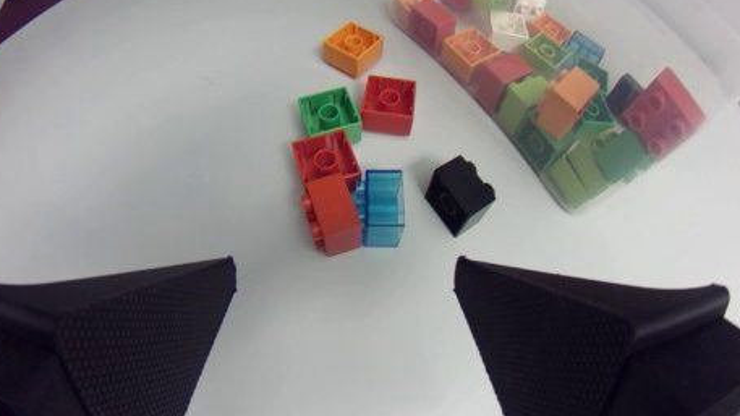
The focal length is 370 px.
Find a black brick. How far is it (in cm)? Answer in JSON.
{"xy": [460, 195], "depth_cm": 18.1}
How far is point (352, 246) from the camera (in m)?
0.194
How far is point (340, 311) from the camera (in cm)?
18.2
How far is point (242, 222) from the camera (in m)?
0.208
